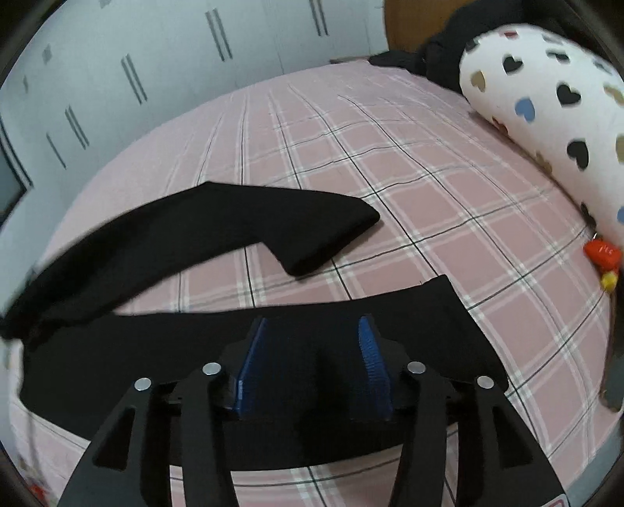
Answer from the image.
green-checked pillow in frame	false
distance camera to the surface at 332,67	91.0 cm
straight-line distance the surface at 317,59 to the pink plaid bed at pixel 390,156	187.2 cm
